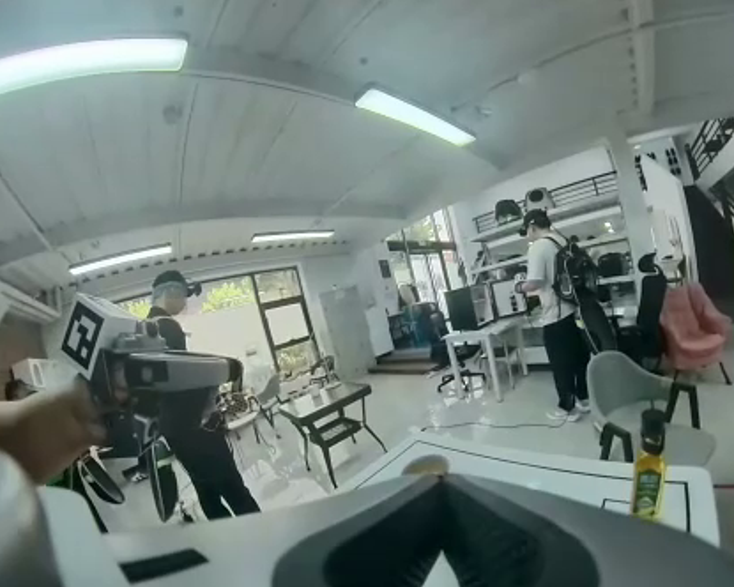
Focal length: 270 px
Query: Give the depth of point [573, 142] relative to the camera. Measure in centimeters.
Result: 242.2 cm
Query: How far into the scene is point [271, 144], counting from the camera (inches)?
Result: 92.3 in
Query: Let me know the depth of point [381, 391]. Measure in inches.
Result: 152.3 in
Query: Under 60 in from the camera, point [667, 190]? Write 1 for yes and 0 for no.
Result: 0
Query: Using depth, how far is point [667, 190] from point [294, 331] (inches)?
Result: 312.7 in
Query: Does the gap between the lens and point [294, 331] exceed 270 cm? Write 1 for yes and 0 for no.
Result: 1
